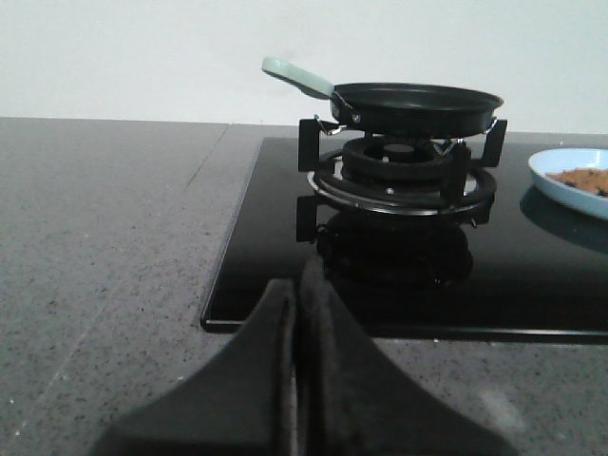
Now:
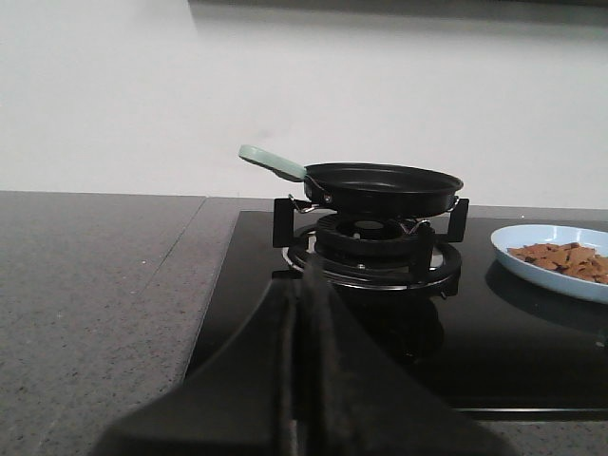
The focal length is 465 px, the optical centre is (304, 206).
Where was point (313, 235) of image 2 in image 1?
[340, 160]
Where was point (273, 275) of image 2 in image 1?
[298, 201]
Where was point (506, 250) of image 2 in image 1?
[545, 174]
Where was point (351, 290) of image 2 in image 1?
[378, 215]
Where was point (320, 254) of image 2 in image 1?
[347, 178]
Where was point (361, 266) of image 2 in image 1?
[390, 190]
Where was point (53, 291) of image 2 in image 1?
[80, 212]
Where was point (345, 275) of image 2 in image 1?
[373, 199]
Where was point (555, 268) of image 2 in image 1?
[597, 192]
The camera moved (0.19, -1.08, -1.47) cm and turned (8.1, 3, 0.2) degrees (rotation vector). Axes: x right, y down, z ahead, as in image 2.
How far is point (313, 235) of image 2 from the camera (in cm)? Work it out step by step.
In image 1: (340, 160)
Lens distortion: small
With the camera's turn undone = (340, 160) rotated by (-8.1, -3, -0.2) degrees = (315, 226)
Parallax in y = 226 - 235 = -9 px, too small to triangulate
Depth ≈ 47.9 cm
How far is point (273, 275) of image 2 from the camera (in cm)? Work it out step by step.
In image 1: (298, 201)
Lens distortion: small
With the camera's turn undone = (298, 201) rotated by (-8.1, -3, -0.2) degrees = (274, 267)
Parallax in y = 267 - 275 = -8 px, too small to triangulate
Depth ≈ 43.2 cm
